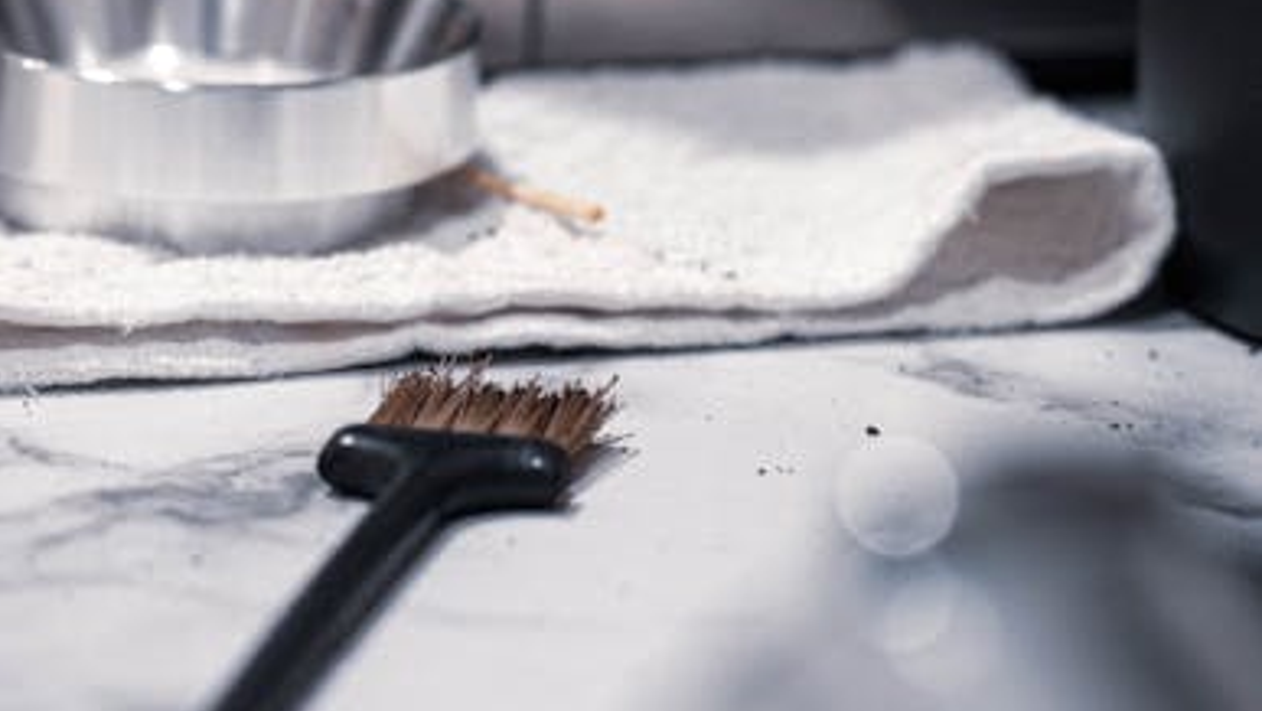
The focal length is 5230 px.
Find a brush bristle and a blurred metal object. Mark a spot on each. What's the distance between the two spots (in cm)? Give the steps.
Brush bristle: pixel (500, 406), depth ≈ 63.4 cm
Blurred metal object: pixel (203, 92), depth ≈ 67.2 cm
Offset across the image ≈ 5.4 cm
Depth offset = 67.2 - 63.4 = 3.8 cm
Straight-line distance = sqrt(offset across the image^2 + depth offset^2) = sqrt(5.4^2 + 3.8^2) = 6.6 cm
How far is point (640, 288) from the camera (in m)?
0.677
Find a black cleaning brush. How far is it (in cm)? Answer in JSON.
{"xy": [409, 500], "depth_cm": 60.9}
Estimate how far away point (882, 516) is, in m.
0.470
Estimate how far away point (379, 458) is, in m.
0.621
